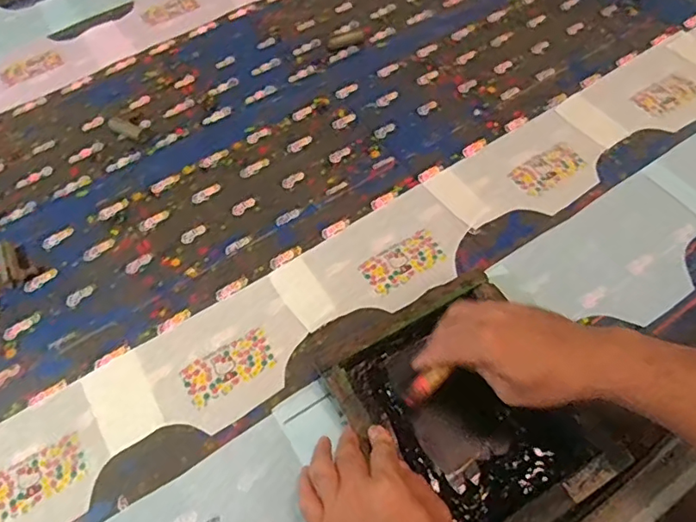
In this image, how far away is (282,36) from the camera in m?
0.89

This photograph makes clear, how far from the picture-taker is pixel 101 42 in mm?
916

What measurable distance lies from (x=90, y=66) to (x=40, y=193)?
0.27 meters

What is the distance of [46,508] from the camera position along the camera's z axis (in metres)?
0.53

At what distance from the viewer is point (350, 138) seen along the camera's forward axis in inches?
29.87

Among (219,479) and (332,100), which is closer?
(219,479)

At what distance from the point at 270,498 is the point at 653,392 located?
1.164 feet

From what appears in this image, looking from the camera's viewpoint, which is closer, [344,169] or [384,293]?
[384,293]

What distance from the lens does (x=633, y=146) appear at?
2.383ft

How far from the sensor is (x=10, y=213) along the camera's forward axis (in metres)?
0.73

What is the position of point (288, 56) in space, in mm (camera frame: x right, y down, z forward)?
(-96, -332, 860)

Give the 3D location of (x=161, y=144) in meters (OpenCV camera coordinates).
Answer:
(-0.274, -0.171, 0.778)

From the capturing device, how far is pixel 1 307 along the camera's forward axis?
650 mm

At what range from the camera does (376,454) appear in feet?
1.51

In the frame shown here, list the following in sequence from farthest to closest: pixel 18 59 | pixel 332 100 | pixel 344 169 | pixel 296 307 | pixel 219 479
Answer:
pixel 18 59 → pixel 332 100 → pixel 344 169 → pixel 296 307 → pixel 219 479

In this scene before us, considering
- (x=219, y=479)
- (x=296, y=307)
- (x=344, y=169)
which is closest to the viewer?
(x=219, y=479)

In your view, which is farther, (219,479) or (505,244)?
(505,244)

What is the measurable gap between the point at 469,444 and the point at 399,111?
478mm

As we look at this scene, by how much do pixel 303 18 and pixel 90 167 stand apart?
0.43 m

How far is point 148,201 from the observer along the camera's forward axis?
2.368ft

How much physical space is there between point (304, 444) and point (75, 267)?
37.3 cm

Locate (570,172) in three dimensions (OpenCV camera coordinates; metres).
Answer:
(0.297, -0.118, 0.706)

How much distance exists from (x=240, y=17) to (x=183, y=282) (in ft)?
1.76
